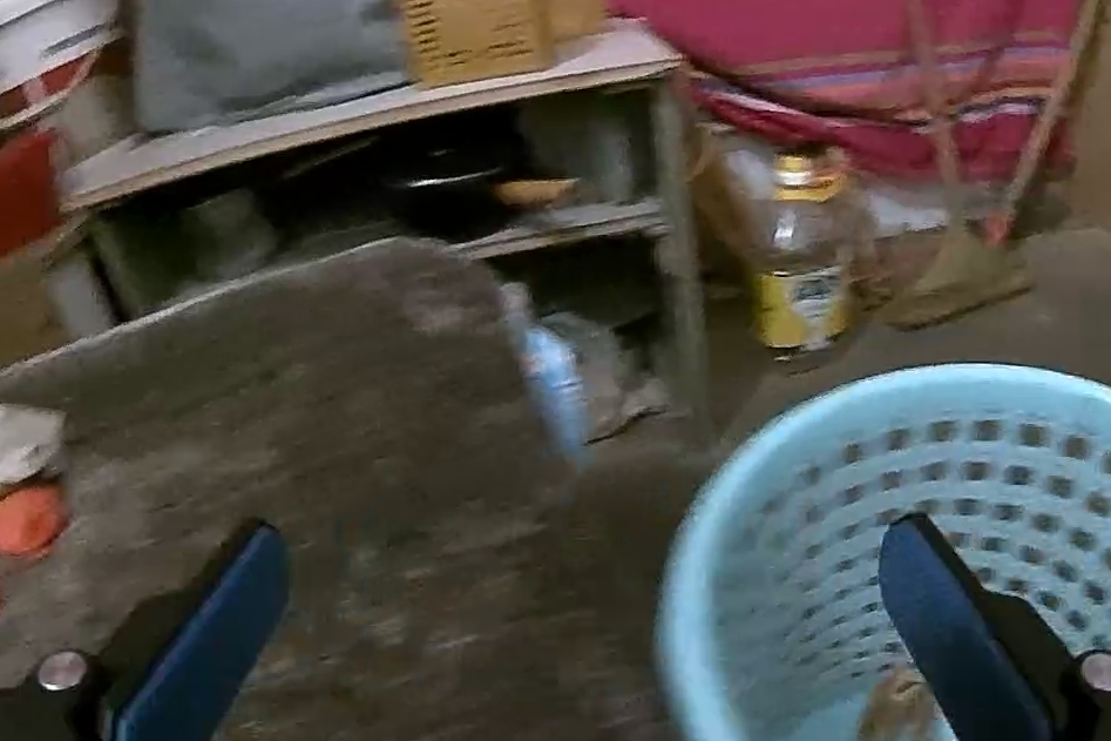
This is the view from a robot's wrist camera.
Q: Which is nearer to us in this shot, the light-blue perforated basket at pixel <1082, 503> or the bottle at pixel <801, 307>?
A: The light-blue perforated basket.
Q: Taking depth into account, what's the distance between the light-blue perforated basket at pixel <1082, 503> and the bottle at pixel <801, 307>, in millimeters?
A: 815 millimeters.
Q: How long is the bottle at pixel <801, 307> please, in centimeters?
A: 32.4 centimeters.
